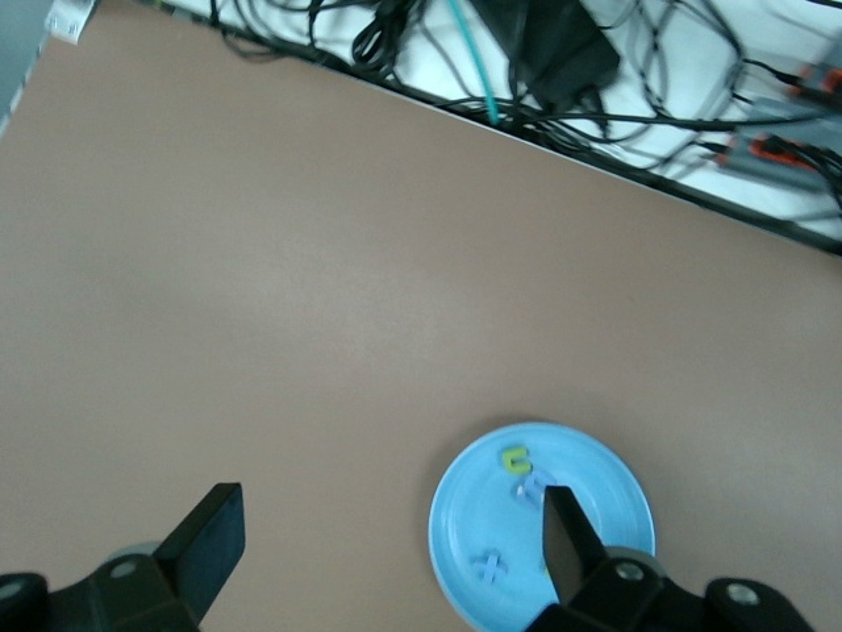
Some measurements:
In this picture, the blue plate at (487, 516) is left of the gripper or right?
The blue plate at (487, 516) is positioned to the gripper's right.
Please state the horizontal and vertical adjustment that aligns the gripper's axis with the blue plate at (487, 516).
The alignment correction needed for the blue plate at (487, 516) in the tool frame is 6.9cm to the right and 15.0cm down.
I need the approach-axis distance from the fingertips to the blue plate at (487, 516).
The remaining forward travel before the fingers are even with the blue plate at (487, 516) is 30.6cm.
